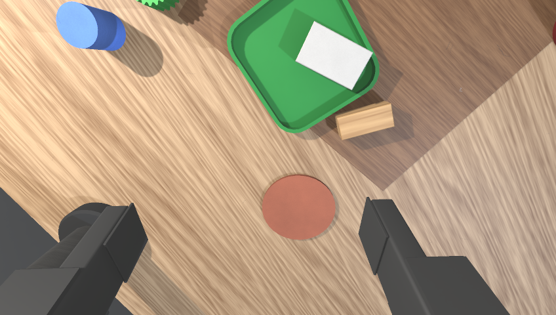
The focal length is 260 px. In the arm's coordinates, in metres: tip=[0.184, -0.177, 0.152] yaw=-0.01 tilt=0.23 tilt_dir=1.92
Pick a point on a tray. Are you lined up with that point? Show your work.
Tray: at (276, 52)
Going straight down, the gripper lands at: (276, 131)
Gap right in the image ≈ 0.002 m
Gap up in the image ≈ 0.078 m
Image right, in the arm's axes = (cos(yaw), sin(yaw)) = (cos(-0.01), sin(-0.01)) = (1.000, -0.010)
Image up, in the arm's axes = (-sin(yaw), cos(yaw)) = (0.010, 1.000)
Move = gap right · image right + gap up · image up = 0.002 · (1.000, -0.010) + 0.078 · (0.010, 1.000) = (0.003, 0.078) m
New position = tip + move = (0.184, -0.177) + (0.003, 0.078) = (0.187, -0.099) m
Distance to move = √(0.003² + 0.078²) = 0.078 m
Lined up (within 0.02 m)? 0.078 ≥ 0.02, so no
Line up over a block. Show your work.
Block: at (364, 120)
Going straight down, the gripper lands at: (276, 131)
Gap right in the image ≈ 0.087 m
Gap up in the image ≈ 0.017 m
Image right, in the arm's axes = (cos(yaw), sin(yaw)) = (cos(-0.01), sin(-0.01)) = (1.000, -0.010)
Image up, in the arm's axes = (-sin(yaw), cos(yaw)) = (0.010, 1.000)
Move = gap right · image right + gap up · image up = 0.087 · (1.000, -0.010) + 0.017 · (0.010, 1.000) = (0.087, 0.016) m
New position = tip + move = (0.184, -0.177) + (0.087, 0.016) = (0.271, -0.161) m
Distance to move = √(0.087² + 0.016²) = 0.088 m
Lined up before moving (within 0.02 m)? 0.088 ≥ 0.02, so no
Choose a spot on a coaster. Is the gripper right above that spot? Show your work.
Coaster: at (298, 207)
Going straight down, the gripper lands at: (276, 131)
Gap right in the image ≈ 0.026 m
Gap up in the image ≈ -0.088 m
Image right, in the arm's axes = (cos(yaw), sin(yaw)) = (cos(-0.01), sin(-0.01)) = (1.000, -0.010)
Image up, in the arm's axes = (-sin(yaw), cos(yaw)) = (0.010, 1.000)
Move = gap right · image right + gap up · image up = 0.026 · (1.000, -0.010) + (-0.088) · (0.010, 1.000) = (0.025, -0.088) m
New position = tip + move = (0.184, -0.177) + (0.025, -0.088) = (0.209, -0.265) m
Distance to move = √(0.025² + (-0.088)²) = 0.091 m
Lined up (within 0.02 m)? 0.091 ≥ 0.02, so no
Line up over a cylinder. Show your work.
Cylinder: at (90, 27)
Going straight down, the gripper lands at: (276, 131)
Gap right in the image ≈ -0.151 m
Gap up in the image ≈ 0.098 m
Image right, in the arm's axes = (cos(yaw), sin(yaw)) = (cos(-0.01), sin(-0.01)) = (1.000, -0.010)
Image up, in the arm's axes = (-sin(yaw), cos(yaw)) = (0.010, 1.000)
Move = gap right · image right + gap up · image up = -0.151 · (1.000, -0.010) + 0.098 · (0.010, 1.000) = (-0.150, 0.100) m
New position = tip + move = (0.184, -0.177) + (-0.150, 0.100) = (0.034, -0.077) m
Distance to move = √((-0.150)² + 0.100²) = 0.180 m
Lined up before moving (within 0.02 m)? 0.180 ≥ 0.02, so no
